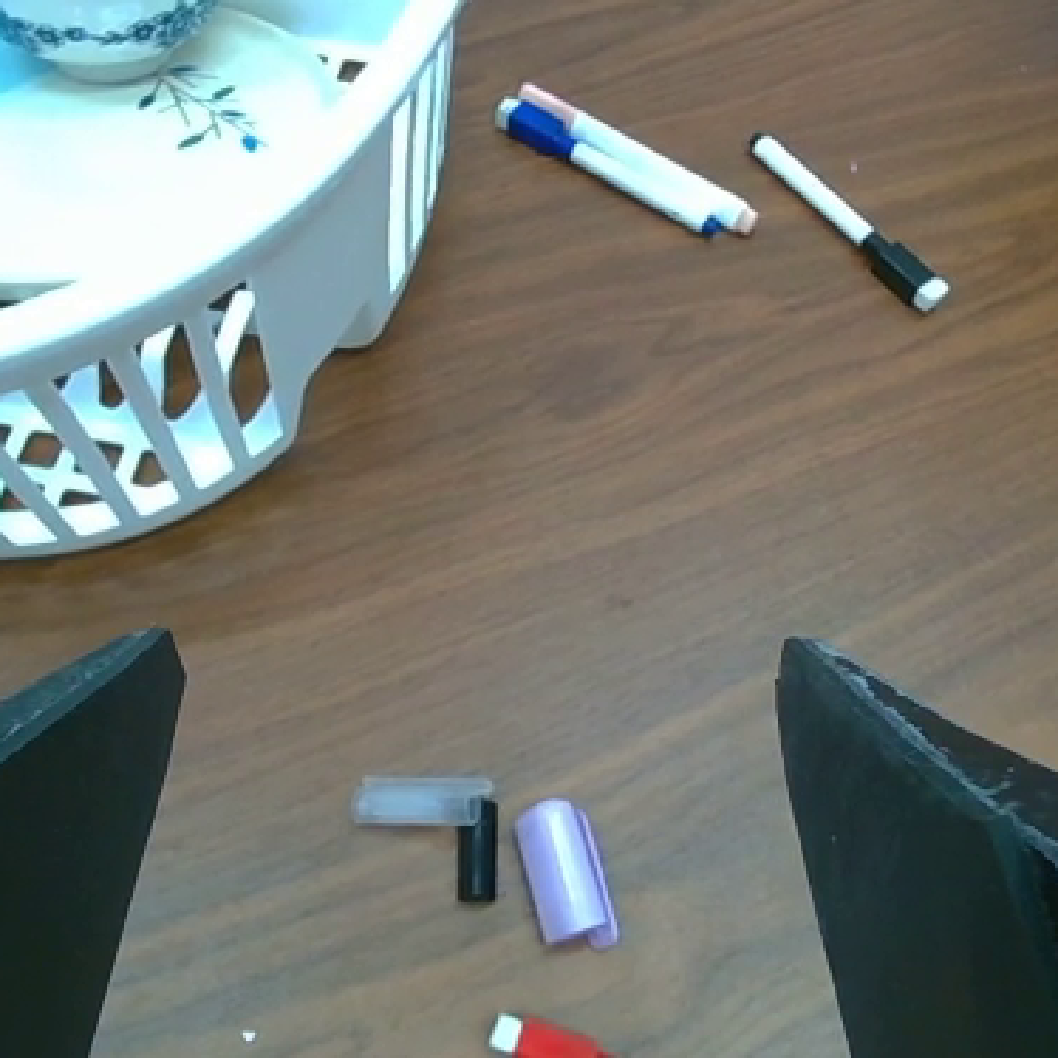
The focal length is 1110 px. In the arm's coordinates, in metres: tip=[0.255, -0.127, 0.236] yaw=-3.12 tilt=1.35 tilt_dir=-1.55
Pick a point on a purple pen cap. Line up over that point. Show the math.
Purple pen cap: at (558, 850)
Spot straight below the gripper: (493, 903)
Error right in the image: about 0.019 m
Error up in the image: about 0.014 m
Image right, in the arm's axes = (cos(yaw), sin(yaw)) = (cos(-3.12), sin(-3.12)) = (-1.000, -0.022)
Image up, in the arm's axes = (-sin(yaw), cos(yaw)) = (0.022, -1.000)
Move = error right * image right + error up * image up = 0.019 * (-1.000, -0.022) + 0.014 * (0.022, -1.000) = (-0.019, -0.014) m
New position = tip + move = (0.255, -0.127) + (-0.019, -0.014) = (0.236, -0.141) m
Length of the move = sqrt((-0.019)^2 + (-0.014)^2) = 0.024 m
Lined up already (within 0.02 m)? 0.024 >= 0.02, so no
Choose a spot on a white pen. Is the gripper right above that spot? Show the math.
White pen: at (527, 123)
Spot straight below the gripper: (493, 903)
Error right in the image: about 0.010 m
Error up in the image: about 0.318 m
Image right, in the arm's axes = (cos(yaw), sin(yaw)) = (cos(-3.12), sin(-3.12)) = (-1.000, -0.022)
Image up, in the arm's axes = (-sin(yaw), cos(yaw)) = (0.022, -1.000)
Move = error right * image right + error up * image up = 0.010 * (-1.000, -0.022) + 0.318 * (0.022, -1.000) = (-0.003, -0.318) m
New position = tip + move = (0.255, -0.127) + (-0.003, -0.318) = (0.252, -0.445) m
Length of the move = sqrt((-0.003)^2 + (-0.318)^2) = 0.318 m
Lined up (within 0.02 m)? 0.318 >= 0.02, so no
